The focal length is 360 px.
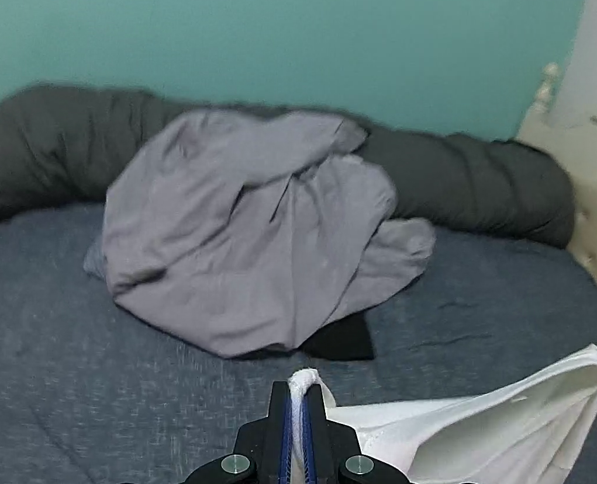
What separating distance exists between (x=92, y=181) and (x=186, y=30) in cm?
38.4

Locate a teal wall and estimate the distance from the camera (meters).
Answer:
(234, 3), 0.666 meters

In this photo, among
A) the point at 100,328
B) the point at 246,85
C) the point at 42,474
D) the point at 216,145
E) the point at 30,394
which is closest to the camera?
the point at 42,474

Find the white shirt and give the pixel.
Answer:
(486, 441)

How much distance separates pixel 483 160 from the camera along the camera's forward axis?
2.993 feet

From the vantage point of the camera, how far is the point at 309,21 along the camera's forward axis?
2.411 ft

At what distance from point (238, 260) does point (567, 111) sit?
1121 mm

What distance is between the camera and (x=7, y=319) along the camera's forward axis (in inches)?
17.38

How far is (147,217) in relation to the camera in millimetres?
511

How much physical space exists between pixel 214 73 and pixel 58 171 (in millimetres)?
404

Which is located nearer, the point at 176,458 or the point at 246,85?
the point at 176,458

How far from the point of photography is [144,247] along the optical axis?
490mm

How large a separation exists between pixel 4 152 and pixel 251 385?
627 millimetres

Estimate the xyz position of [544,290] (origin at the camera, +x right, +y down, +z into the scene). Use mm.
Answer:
(659, 105, 802)

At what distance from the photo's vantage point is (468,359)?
59.8 centimetres

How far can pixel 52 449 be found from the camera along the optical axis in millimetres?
313

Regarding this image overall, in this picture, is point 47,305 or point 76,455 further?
point 47,305

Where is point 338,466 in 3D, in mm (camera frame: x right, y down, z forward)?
(10, 56, 78)

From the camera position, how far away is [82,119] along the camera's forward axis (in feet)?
2.085
